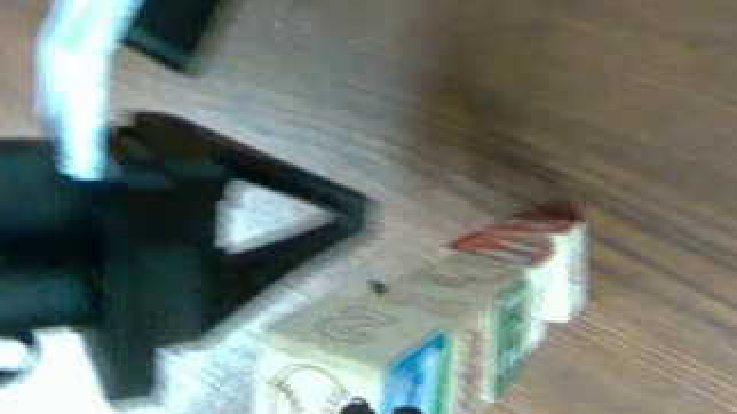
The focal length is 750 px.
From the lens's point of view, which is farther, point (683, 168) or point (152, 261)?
point (683, 168)

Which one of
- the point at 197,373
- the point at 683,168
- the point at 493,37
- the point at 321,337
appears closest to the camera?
the point at 321,337

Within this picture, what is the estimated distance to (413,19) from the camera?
0.292 metres

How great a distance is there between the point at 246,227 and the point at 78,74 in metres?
0.172

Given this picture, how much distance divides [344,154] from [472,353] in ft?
0.509

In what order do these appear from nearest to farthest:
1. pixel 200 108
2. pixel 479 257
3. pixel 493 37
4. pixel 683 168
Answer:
1. pixel 479 257
2. pixel 683 168
3. pixel 493 37
4. pixel 200 108

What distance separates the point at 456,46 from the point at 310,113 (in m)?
0.073

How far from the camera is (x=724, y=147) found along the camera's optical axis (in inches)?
9.64

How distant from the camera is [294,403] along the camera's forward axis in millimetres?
151

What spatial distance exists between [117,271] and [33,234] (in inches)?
1.11

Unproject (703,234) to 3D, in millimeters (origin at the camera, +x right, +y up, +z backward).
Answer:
(115, -9, -252)

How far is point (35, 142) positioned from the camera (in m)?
0.209

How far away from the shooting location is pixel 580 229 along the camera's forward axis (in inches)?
10.43

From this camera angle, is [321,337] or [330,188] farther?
[330,188]

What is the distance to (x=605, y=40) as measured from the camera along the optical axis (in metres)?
0.258

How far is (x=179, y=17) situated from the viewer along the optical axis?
0.195 meters

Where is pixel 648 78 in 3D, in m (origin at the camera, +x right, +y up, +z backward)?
(0.097, 0.044, -0.253)

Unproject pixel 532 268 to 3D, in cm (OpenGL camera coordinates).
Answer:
(4.7, -1.8, -21.5)

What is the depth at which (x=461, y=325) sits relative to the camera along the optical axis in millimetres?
169

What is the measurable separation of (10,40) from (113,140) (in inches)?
9.85

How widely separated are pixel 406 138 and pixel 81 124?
142 mm

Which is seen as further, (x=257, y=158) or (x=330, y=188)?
(x=330, y=188)

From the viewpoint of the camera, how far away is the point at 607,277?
270 mm
